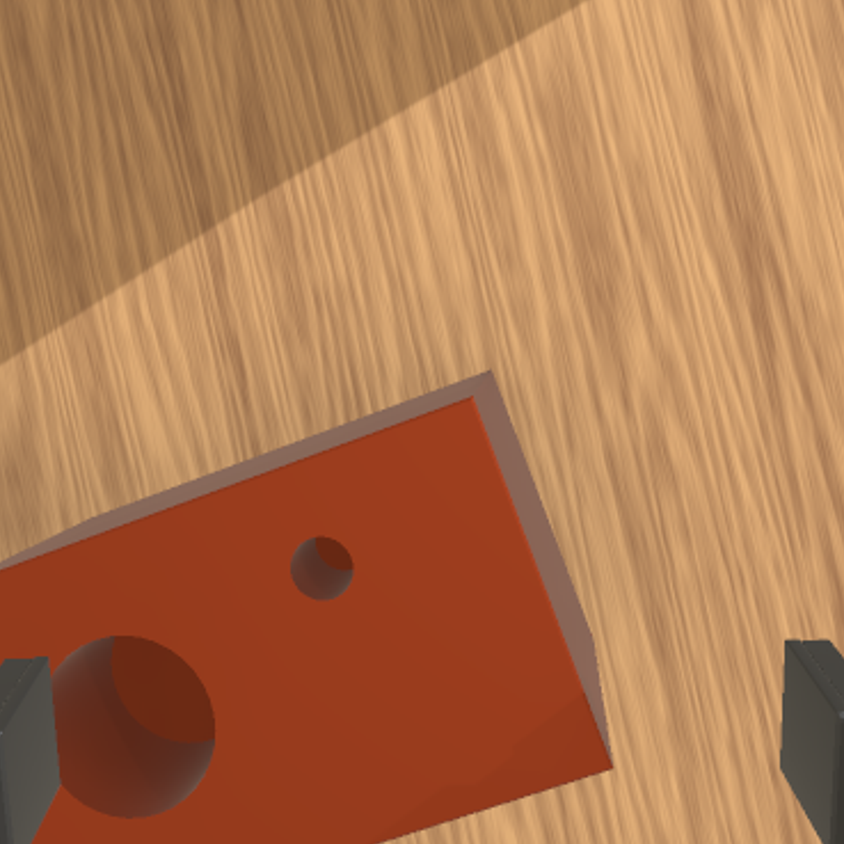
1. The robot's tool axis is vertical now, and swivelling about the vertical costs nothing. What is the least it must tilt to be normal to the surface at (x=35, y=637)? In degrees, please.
0
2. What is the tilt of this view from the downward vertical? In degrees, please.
9
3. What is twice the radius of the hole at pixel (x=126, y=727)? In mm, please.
32
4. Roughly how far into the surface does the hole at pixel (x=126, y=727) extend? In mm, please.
34
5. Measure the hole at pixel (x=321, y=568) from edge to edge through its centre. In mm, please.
11
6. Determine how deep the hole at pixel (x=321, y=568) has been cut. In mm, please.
22
